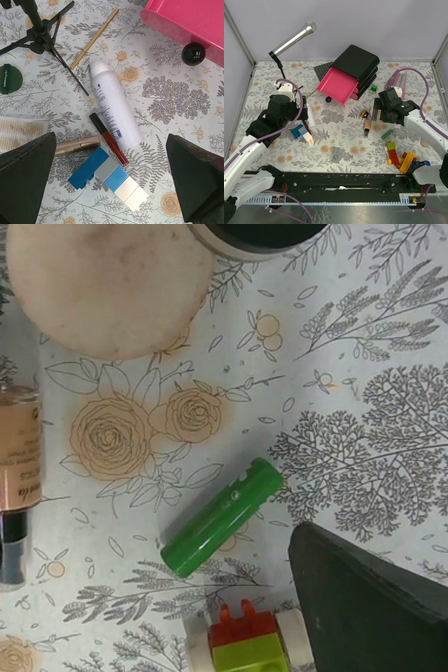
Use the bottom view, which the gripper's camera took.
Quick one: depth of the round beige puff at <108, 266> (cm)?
21 cm
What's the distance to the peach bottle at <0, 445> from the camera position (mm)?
204 mm
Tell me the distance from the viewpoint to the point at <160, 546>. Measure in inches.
10 in
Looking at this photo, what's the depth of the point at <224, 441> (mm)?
249 mm
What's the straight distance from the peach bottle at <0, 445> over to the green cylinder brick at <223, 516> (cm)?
11 cm
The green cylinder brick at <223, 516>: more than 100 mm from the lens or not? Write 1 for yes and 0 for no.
1
